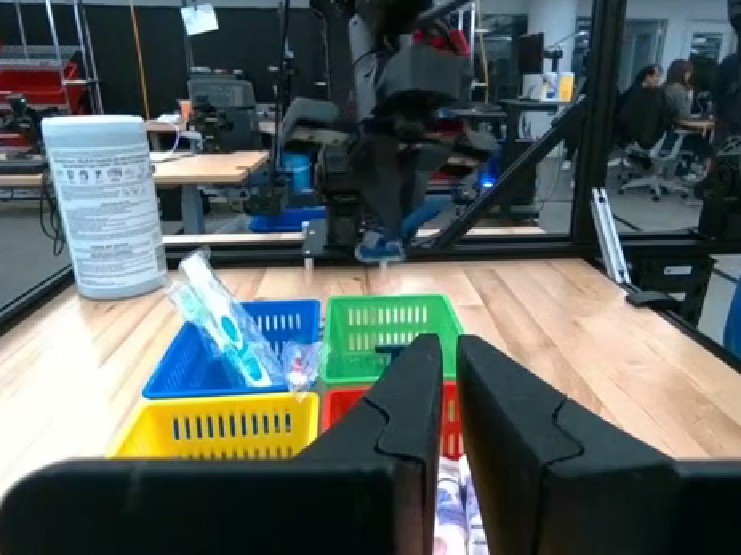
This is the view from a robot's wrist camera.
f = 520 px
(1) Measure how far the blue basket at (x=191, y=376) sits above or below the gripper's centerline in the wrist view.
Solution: Target offset 15.0cm down.
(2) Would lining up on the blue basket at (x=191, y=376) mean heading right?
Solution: no
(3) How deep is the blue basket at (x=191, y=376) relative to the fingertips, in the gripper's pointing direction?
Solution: The blue basket at (x=191, y=376): 24.1cm.
